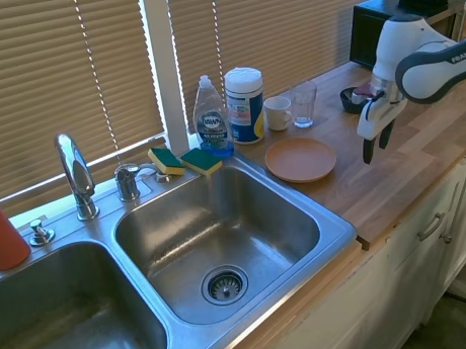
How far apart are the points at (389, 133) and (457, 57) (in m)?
0.350
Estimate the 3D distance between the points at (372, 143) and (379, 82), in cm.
14.7
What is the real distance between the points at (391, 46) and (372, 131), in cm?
18.6
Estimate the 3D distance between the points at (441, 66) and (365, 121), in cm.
21.4
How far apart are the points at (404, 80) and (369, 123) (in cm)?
15.0
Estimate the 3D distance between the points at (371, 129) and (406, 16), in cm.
24.7
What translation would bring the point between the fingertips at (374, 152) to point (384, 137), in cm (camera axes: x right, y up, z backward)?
2.9, 3.7, -1.3
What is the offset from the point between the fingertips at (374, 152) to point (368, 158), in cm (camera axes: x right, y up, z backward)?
-2.5, -1.1, 4.2
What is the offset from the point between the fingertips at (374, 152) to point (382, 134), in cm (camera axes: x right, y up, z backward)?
2.4, 4.5, -1.3
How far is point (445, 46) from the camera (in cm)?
79.3
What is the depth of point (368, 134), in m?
0.884
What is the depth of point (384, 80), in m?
0.873
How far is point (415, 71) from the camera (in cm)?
73.9
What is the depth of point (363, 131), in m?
0.889
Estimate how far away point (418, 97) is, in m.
0.756
